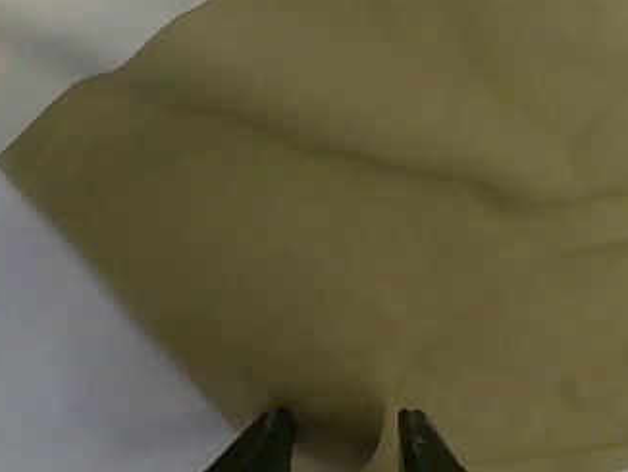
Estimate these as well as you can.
Question: Which is the more faraway one, the surface at x=386, y=326 or the surface at x=51, y=85?
[A] the surface at x=51, y=85
[B] the surface at x=386, y=326
Answer: B

Question: How far is the surface at x=563, y=465 beyond the surface at x=112, y=309 as seen from the camera?
[A] 3.3 centimeters
[B] 4.9 centimeters
[C] 2.2 centimeters
[D] 1.5 centimeters
Answer: A

Question: Determine whether the surface at x=101, y=301 is located at a distance greater than 20 centimeters from the camera.
[A] No
[B] Yes
Answer: A

Question: Tell me the distance from the camera to the surface at x=594, y=459.
[A] 37.7 centimeters
[B] 160.7 centimeters
[C] 77.9 centimeters
[D] 18.3 centimeters
Answer: D

Question: The surface at x=444, y=357 — depth?
[A] 16.8 centimeters
[B] 9.1 centimeters
[C] 4.9 centimeters
Answer: A

